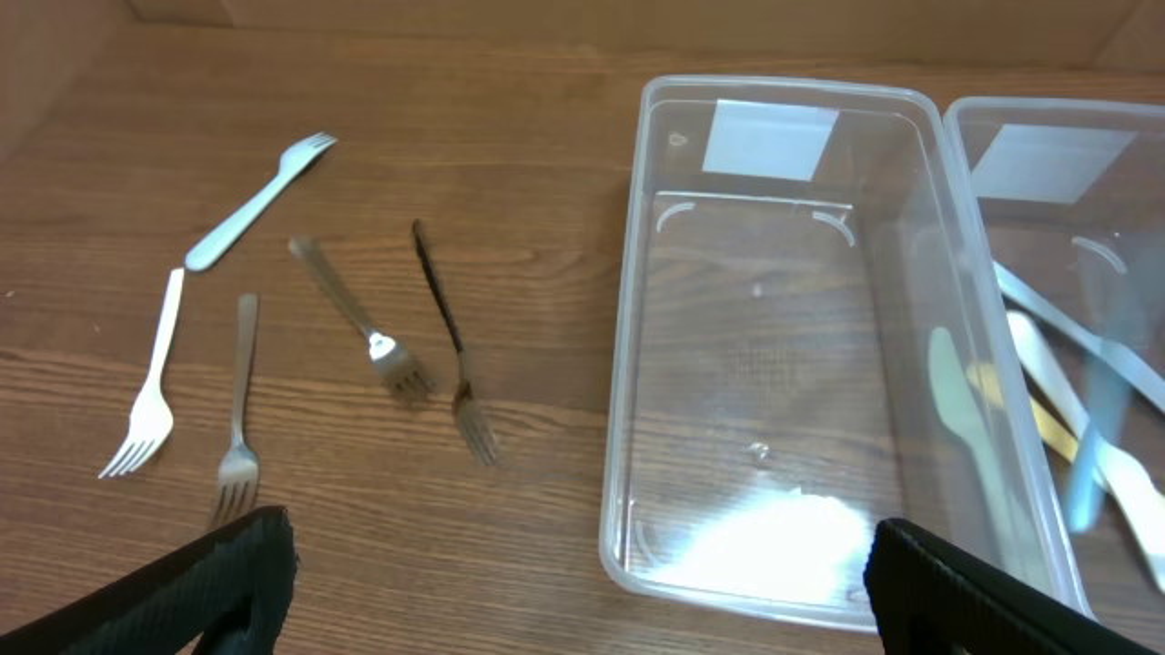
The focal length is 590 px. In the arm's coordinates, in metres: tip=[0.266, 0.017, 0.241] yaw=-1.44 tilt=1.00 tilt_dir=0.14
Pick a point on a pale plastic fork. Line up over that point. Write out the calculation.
Pale plastic fork: at (151, 419)
Going straight down, the gripper lands at: (586, 637)
Error right in the picture: about -0.278 m
Error up in the picture: about 0.122 m
Picture right, in the arm's axes = (cos(yaw), sin(yaw)) = (cos(-1.44), sin(-1.44)) = (0.130, -0.991)
Picture up, in the arm's axes = (-sin(yaw), cos(yaw)) = (0.991, 0.130)
Move = error right * picture right + error up * picture up = -0.278 * (0.130, -0.991) + 0.122 * (0.991, 0.130) = (0.085, 0.291) m
Target = tip + move = (0.266, 0.017) + (0.085, 0.291) = (0.351, 0.308) m
Length of the move = sqrt(0.085^2 + 0.291^2) = 0.303 m
Lined up before moving (within 0.02 m)? 0.303 >= 0.02, so no
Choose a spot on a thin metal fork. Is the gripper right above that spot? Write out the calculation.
Thin metal fork: at (241, 463)
Going straight down, the gripper lands at: (586, 637)
Error right in the picture: about -0.212 m
Error up in the picture: about 0.095 m
Picture right, in the arm's axes = (cos(yaw), sin(yaw)) = (cos(-1.44), sin(-1.44)) = (0.130, -0.991)
Picture up, in the arm's axes = (-sin(yaw), cos(yaw)) = (0.991, 0.130)
Move = error right * picture right + error up * picture up = -0.212 * (0.130, -0.991) + 0.095 * (0.991, 0.130) = (0.067, 0.222) m
Target = tip + move = (0.266, 0.017) + (0.067, 0.222) = (0.333, 0.239) m
Length of the move = sqrt(0.067^2 + 0.222^2) = 0.232 m
Lined up (within 0.02 m)? 0.232 >= 0.02, so no
